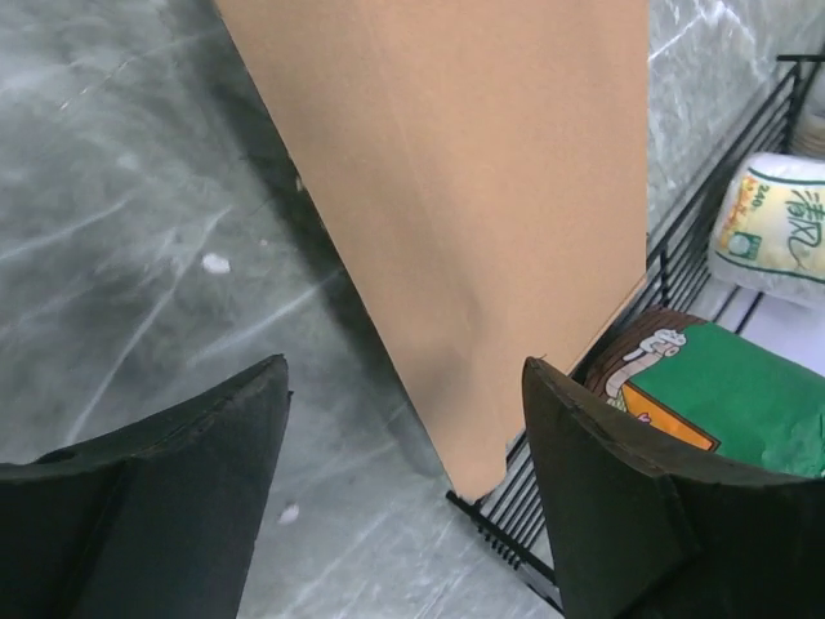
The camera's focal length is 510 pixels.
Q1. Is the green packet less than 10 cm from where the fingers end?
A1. no

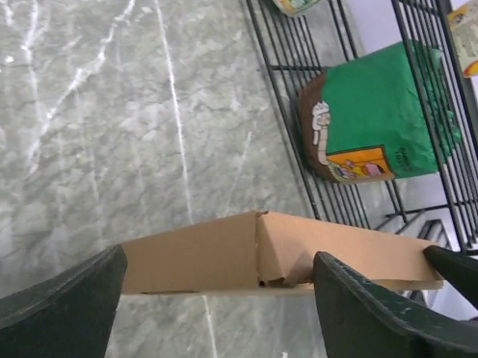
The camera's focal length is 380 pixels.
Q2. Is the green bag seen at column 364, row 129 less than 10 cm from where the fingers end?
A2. no

